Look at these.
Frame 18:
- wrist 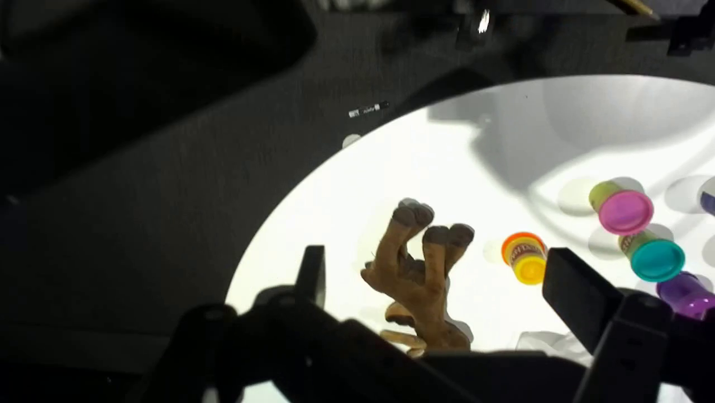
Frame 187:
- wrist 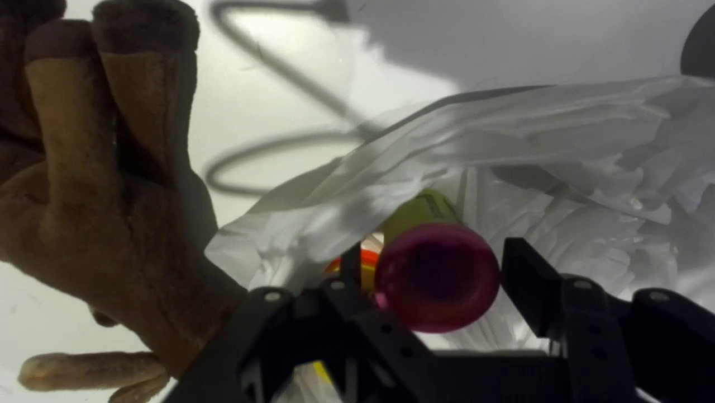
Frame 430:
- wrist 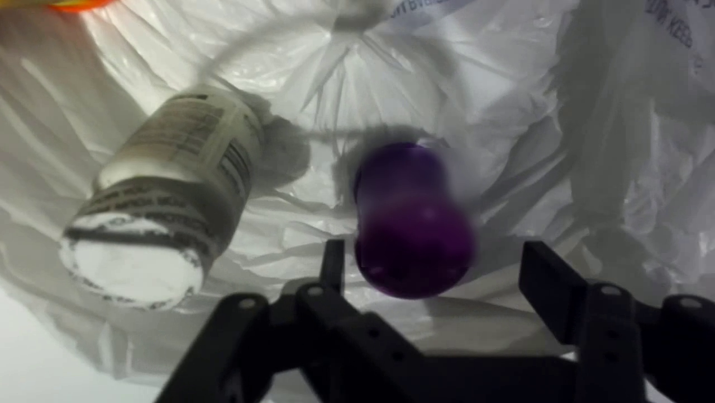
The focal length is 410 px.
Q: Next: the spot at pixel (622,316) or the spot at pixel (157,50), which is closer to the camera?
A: the spot at pixel (622,316)
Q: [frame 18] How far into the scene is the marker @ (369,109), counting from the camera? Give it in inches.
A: 49.0 in
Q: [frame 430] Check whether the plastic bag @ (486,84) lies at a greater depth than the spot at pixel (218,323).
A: yes
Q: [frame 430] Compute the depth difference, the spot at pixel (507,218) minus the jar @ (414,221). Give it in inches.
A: 2.0 in
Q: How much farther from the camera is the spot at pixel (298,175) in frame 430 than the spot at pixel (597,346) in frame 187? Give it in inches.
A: 4.0 in
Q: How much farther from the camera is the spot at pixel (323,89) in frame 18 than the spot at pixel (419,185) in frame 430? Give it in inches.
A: 42.8 in
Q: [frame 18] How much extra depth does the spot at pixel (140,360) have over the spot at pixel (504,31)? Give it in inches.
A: 28.6 in
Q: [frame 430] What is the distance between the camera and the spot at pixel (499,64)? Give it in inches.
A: 6.3 in
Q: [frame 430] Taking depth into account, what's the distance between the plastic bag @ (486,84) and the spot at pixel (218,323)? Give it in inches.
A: 5.2 in
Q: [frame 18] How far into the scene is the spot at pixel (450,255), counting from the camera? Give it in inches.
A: 19.9 in
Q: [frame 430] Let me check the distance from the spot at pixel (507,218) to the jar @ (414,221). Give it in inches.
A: 2.8 in
